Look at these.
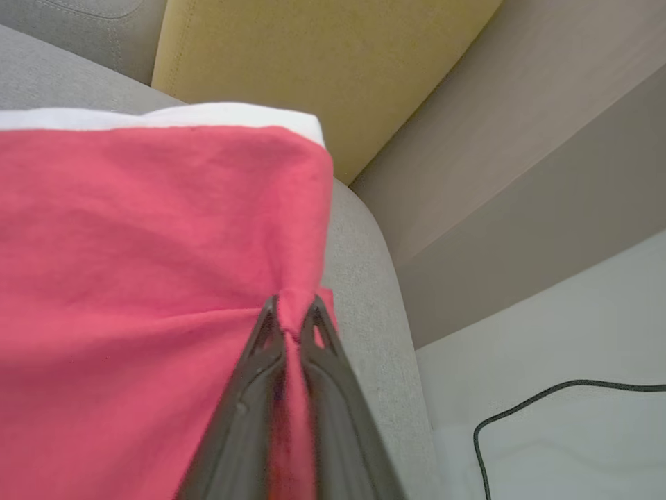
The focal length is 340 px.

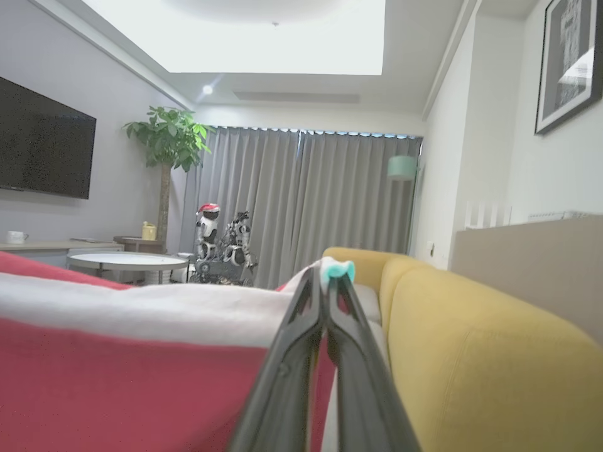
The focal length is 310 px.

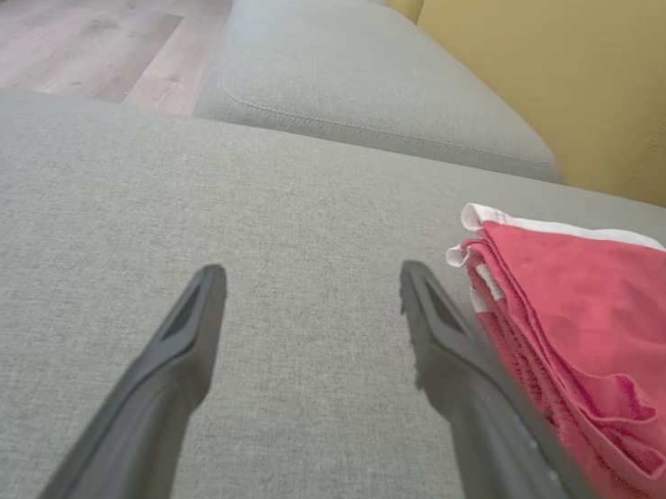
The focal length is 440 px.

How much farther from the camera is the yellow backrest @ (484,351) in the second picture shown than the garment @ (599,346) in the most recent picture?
289 mm.
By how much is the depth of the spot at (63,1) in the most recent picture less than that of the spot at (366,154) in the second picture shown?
2057 mm.
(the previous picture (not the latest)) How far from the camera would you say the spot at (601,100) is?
About 1000 mm.
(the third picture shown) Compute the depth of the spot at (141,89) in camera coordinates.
About 1313 mm.
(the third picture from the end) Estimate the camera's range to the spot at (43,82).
About 230 mm.
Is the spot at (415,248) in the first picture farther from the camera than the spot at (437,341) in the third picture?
Yes.
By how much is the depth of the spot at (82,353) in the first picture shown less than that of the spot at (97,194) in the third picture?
176 mm.
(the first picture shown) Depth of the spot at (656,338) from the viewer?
About 422 mm.
